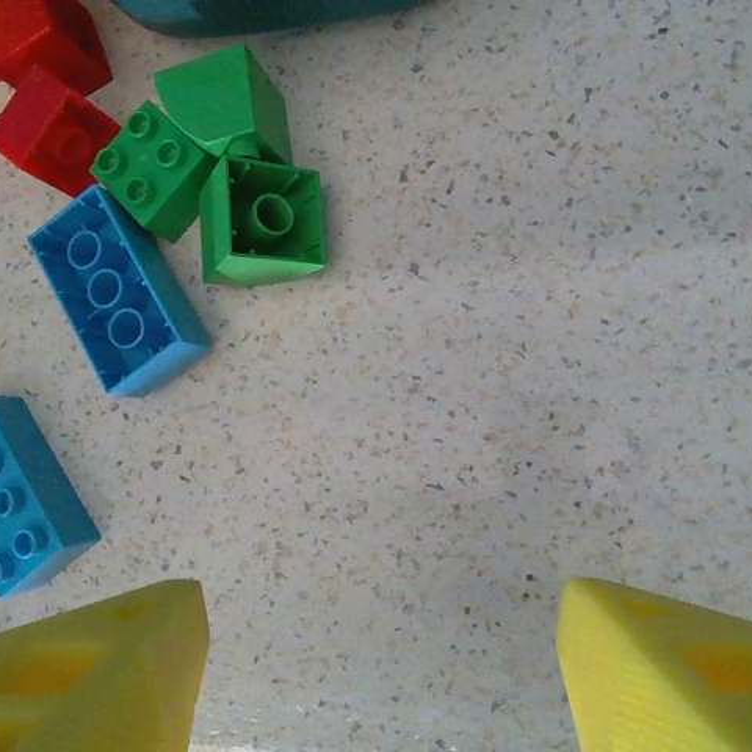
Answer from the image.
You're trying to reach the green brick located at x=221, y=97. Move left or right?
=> Left.
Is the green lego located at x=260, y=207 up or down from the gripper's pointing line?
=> Up.
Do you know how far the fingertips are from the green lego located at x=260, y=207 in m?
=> 0.137 m.
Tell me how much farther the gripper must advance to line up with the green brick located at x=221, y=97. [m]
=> 0.132 m.
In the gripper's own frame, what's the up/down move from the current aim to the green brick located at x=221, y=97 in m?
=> Up by 0.068 m.
